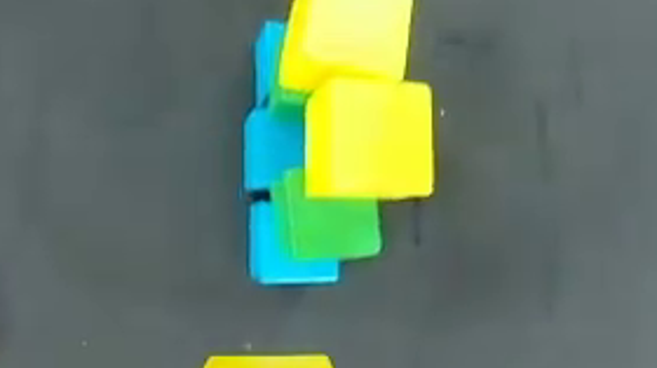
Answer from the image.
What's the actual width across the yellow cube @ [367, 125]?
A) 2.0 cm B) 3.5 cm
Answer:
B
please estimate depth for the yellow cube @ [367, 125]
A) 22.2 cm B) 67.5 cm C) 38.7 cm D) 12.7 cm
Answer:
D
